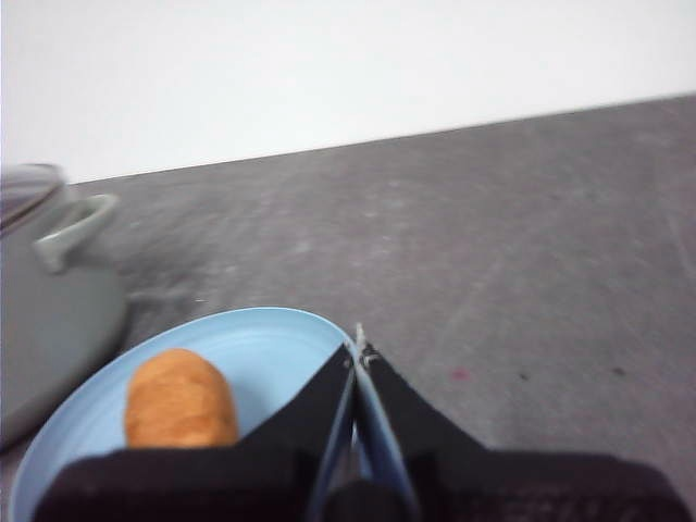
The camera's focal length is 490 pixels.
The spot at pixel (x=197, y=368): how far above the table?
5.7 cm
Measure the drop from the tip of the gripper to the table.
13.6 cm
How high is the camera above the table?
22.3 cm
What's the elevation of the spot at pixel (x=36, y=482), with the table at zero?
2.1 cm
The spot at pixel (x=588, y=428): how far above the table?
0.0 cm
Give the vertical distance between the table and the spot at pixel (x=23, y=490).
2.7 cm
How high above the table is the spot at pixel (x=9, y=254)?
12.1 cm
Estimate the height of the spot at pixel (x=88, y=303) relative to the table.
6.5 cm
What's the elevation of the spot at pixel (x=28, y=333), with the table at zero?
7.5 cm
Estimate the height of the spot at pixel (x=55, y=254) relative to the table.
11.0 cm
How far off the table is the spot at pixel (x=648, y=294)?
0.0 cm
